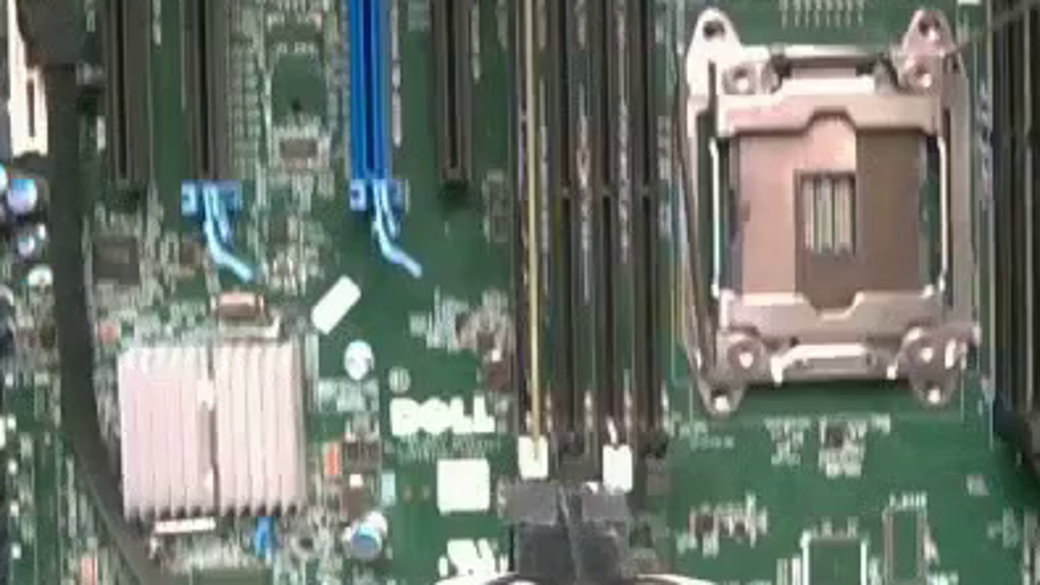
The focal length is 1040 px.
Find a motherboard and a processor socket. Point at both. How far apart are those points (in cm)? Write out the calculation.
Motherboard: at (567, 125), depth ≈ 26.2 cm
Processor socket: at (830, 230), depth ≈ 26.4 cm
Gap across the image ≈ 7.2 cm
Depth gap = 26.4 − 26.2 = 0.2 cm
Total distance = √(gap across the image² + depth gap²) = √(7.2² + 0.2²) = 7.2 cm
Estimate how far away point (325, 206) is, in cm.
26.4
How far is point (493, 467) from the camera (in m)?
0.266
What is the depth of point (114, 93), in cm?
25.5
